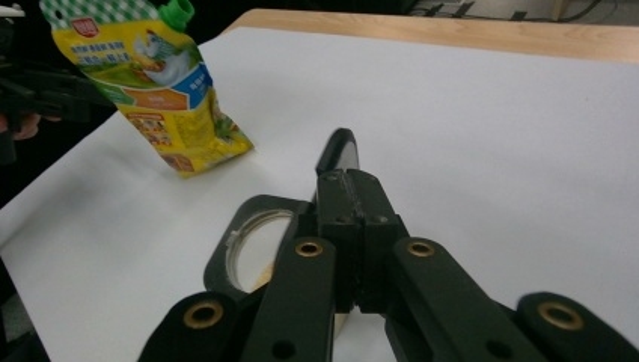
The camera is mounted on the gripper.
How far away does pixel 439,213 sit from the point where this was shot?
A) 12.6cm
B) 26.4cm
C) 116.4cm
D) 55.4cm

B) 26.4cm

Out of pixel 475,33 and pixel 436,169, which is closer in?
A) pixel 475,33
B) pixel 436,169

B) pixel 436,169

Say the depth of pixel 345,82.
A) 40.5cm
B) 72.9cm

A) 40.5cm

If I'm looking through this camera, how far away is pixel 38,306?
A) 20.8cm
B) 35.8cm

B) 35.8cm

